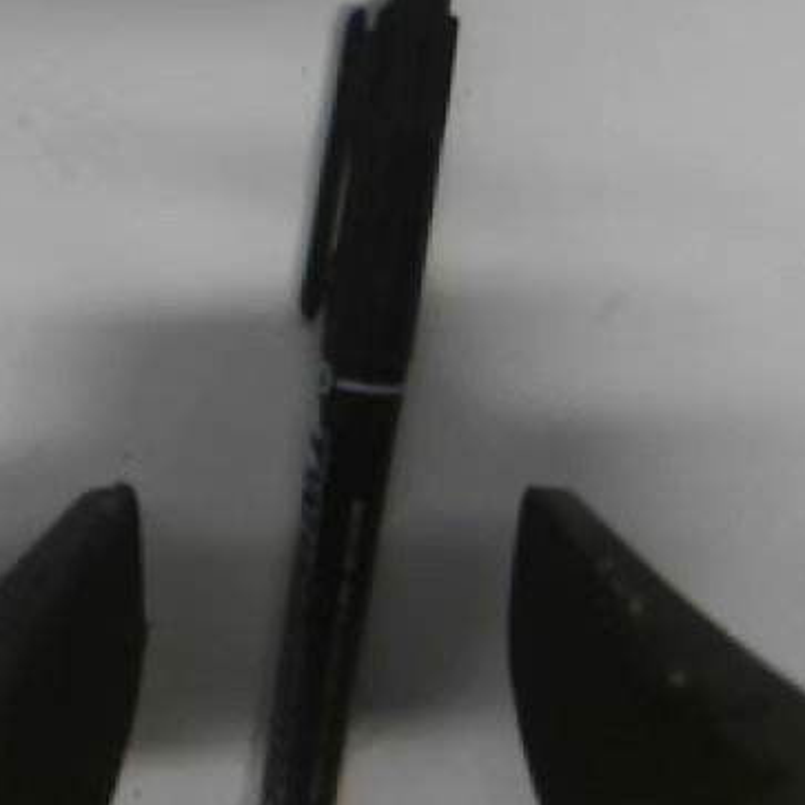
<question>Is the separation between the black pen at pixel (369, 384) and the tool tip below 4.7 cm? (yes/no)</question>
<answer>Yes.</answer>
